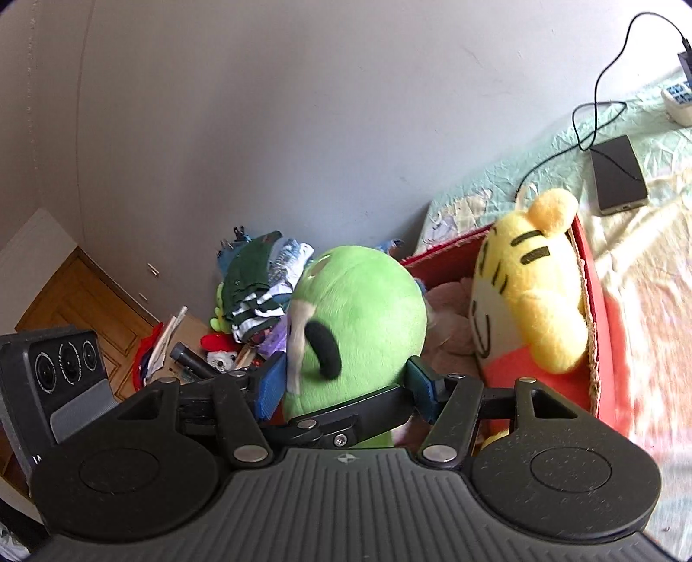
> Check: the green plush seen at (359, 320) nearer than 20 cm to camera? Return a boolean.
True
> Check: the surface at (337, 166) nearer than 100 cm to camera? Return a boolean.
True
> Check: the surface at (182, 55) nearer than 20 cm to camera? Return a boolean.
False
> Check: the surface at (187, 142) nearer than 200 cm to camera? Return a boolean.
True
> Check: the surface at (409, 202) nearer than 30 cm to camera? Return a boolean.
False
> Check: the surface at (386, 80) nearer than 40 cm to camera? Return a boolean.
False
